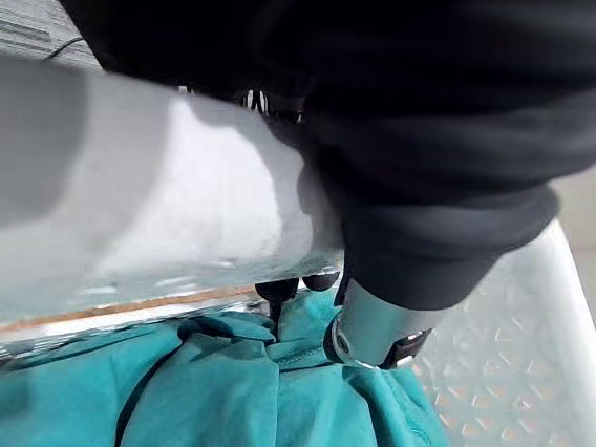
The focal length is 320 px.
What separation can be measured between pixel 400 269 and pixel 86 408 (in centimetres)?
11.0

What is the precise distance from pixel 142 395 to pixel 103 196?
3.98 inches

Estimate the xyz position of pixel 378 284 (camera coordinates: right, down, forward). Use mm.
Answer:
(16, 13, 64)

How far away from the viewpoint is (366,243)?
6.3cm

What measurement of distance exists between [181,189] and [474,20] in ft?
0.15

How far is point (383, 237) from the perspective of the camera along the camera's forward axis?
0.06 meters

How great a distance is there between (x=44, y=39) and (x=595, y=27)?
88.5 cm

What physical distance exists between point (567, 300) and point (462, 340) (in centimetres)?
7.5

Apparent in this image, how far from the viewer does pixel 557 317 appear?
0.13 m

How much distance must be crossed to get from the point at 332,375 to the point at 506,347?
0.09 metres

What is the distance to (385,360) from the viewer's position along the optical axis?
0.08 metres

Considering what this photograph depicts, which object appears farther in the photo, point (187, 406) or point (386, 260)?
point (187, 406)

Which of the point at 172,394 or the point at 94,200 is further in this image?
the point at 172,394

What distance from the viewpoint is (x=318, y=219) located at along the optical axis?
6.9cm

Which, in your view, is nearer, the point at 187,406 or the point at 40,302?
the point at 40,302

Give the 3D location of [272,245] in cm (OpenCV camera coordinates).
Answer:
(-0.5, 0.5, 6.6)

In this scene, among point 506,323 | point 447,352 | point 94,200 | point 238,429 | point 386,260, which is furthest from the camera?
point 447,352

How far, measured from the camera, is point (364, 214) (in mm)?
61

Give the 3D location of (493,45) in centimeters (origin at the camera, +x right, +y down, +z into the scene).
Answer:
(2.2, -2.0, 3.6)

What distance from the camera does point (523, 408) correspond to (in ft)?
0.46

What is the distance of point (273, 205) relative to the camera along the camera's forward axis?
62 millimetres

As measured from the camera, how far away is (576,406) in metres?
0.12

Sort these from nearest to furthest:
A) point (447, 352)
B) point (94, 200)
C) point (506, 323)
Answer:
point (94, 200)
point (506, 323)
point (447, 352)
